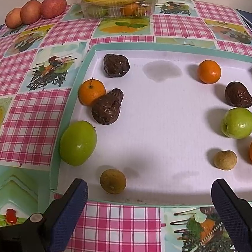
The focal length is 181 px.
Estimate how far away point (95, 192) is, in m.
0.18
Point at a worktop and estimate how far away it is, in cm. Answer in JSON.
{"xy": [120, 236], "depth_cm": 16.2}
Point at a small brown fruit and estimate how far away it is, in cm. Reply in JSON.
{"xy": [113, 180], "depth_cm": 17.2}
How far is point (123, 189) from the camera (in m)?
0.17
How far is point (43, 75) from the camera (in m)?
0.27
